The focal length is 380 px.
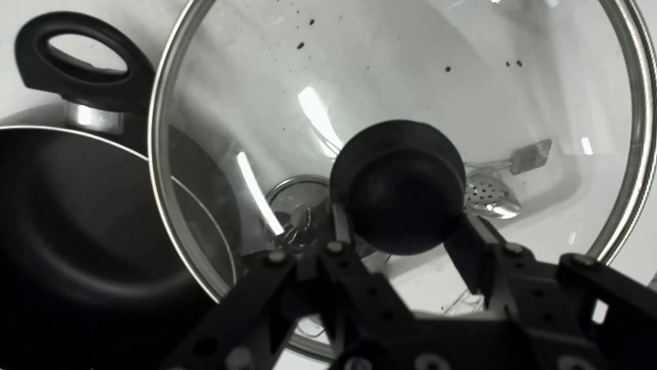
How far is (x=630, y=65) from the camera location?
0.574ft

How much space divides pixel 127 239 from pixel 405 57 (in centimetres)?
34.8

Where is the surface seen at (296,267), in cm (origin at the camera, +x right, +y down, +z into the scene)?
(-1.0, 2.5, 11.6)

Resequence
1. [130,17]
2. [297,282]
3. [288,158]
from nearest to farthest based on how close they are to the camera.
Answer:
[297,282] < [130,17] < [288,158]

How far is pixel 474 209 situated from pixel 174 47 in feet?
1.13

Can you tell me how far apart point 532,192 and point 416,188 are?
332 mm

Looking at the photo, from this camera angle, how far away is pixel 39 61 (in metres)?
0.23

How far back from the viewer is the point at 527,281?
3.99 inches

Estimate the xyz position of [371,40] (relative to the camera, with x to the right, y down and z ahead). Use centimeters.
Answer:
(3.8, -12.9, 33.5)

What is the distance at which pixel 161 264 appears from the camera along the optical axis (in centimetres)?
42.9

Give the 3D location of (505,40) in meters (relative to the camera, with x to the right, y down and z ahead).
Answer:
(0.163, -0.133, 0.345)

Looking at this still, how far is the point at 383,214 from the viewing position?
157 mm

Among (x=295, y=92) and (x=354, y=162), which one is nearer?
(x=354, y=162)

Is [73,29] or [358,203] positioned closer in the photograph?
[358,203]

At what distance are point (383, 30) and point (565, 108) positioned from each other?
20.5 cm

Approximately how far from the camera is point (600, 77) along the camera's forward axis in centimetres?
36.9

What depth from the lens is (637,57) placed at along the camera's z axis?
17.2 centimetres

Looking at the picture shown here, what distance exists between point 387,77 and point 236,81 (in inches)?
5.44

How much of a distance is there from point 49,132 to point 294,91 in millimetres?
229

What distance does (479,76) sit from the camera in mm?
360

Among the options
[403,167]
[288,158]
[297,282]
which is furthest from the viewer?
[288,158]

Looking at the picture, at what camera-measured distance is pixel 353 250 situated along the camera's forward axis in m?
0.13

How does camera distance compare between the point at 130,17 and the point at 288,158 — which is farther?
the point at 288,158
